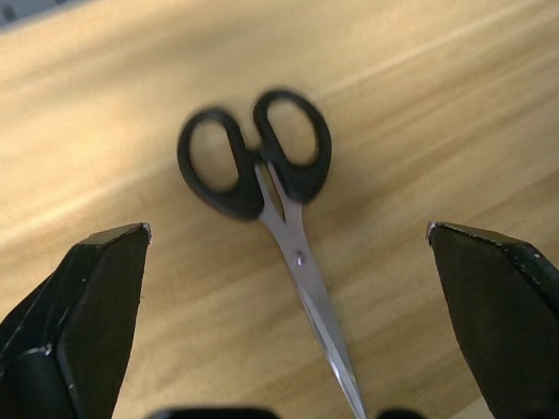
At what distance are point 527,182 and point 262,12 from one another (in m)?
0.147

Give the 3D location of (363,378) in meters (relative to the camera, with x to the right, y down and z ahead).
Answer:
(0.032, 0.064, 0.160)

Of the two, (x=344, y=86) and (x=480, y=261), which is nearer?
(x=480, y=261)

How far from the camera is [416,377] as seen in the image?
161 millimetres

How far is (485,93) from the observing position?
20.2cm

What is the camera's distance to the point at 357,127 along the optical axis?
0.628 feet

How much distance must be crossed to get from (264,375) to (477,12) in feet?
0.667

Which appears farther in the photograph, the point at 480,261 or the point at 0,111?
the point at 0,111

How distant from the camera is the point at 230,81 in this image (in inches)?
7.63

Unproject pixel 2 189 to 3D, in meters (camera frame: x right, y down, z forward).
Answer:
(-0.117, -0.008, 0.171)

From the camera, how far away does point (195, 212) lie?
6.88 inches

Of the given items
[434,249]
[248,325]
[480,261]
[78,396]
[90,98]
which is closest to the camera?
[78,396]

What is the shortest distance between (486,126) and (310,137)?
0.270 ft

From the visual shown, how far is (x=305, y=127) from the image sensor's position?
18.9 centimetres

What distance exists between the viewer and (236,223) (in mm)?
174

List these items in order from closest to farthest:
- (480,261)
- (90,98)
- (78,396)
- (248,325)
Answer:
(78,396), (480,261), (248,325), (90,98)

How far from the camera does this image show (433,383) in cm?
16.1

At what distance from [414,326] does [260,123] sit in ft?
0.343

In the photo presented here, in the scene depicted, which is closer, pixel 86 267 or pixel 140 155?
pixel 86 267

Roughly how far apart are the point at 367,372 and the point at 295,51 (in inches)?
5.72

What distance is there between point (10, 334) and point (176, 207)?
0.378 feet

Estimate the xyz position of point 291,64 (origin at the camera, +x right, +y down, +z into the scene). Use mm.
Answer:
(6, -69, 199)

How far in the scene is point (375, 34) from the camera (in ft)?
0.680
